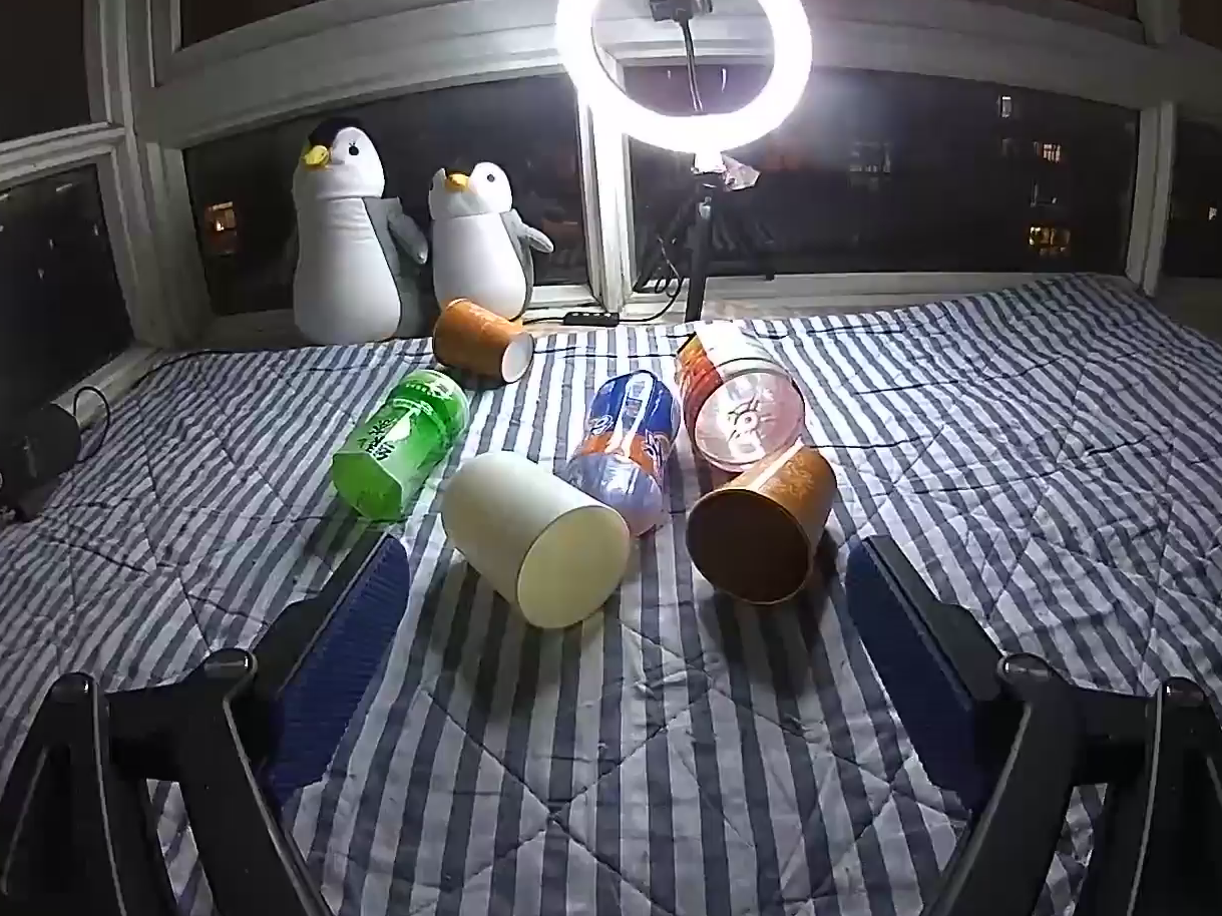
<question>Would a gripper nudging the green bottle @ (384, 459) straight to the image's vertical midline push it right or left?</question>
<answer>Right.</answer>
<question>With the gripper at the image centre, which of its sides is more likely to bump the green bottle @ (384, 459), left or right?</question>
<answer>Left.</answer>
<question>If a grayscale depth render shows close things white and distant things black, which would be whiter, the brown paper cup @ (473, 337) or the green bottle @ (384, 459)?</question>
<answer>The green bottle.</answer>
